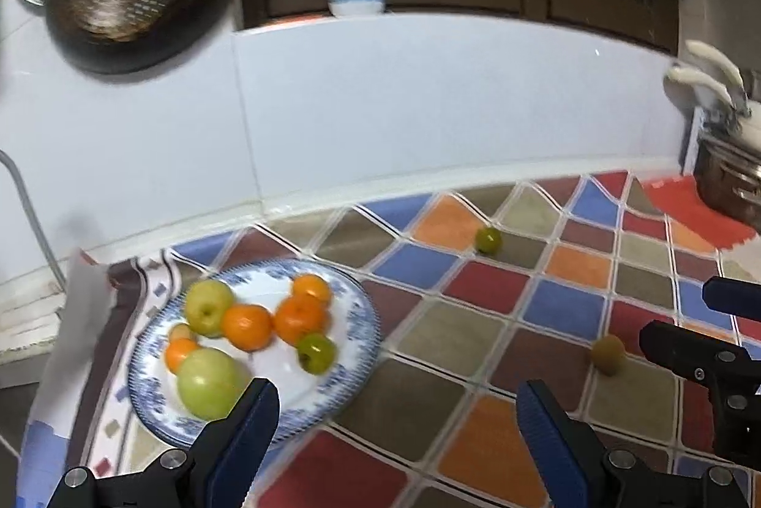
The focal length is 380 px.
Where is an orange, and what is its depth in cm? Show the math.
Position in the image: (247, 326)
Edges: (246, 304), (246, 351)
Span in pixels = 351 - 304 = 47 px
Actual span ~ 3.5 cm
Distance = focal length * actual span / span in pixels = 380 * 3.5 / 47 = 28.3 cm
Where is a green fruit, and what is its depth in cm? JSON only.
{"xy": [212, 381], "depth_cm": 21.5}
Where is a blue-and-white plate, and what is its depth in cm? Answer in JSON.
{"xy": [308, 398], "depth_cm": 23.7}
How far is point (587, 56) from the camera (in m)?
0.391
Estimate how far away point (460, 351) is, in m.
0.277
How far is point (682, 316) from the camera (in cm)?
28.4
